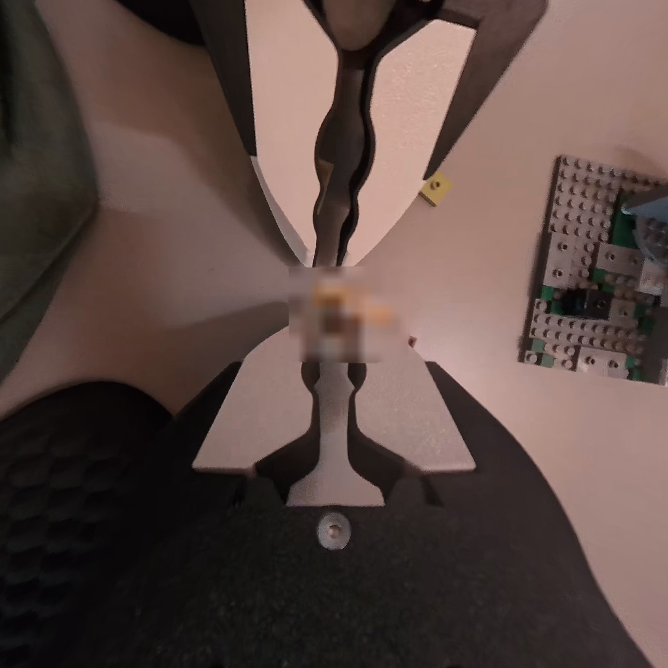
What's the difference between how far the point at (63, 354) is and how far the point at (488, 12) is from the camera? Report lengths in cm. Format: JSON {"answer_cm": 7.3}
the point at (416, 430) or the point at (333, 201) nearer to camera
Format: JSON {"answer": "point at (416, 430)"}
Relative to the camera, is the point at (271, 611) nearer than the point at (480, 80)? Format: JSON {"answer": true}
Estimate the camera's range to the point at (387, 426). Report lengths in cm. Format: JSON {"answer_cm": 7.3}
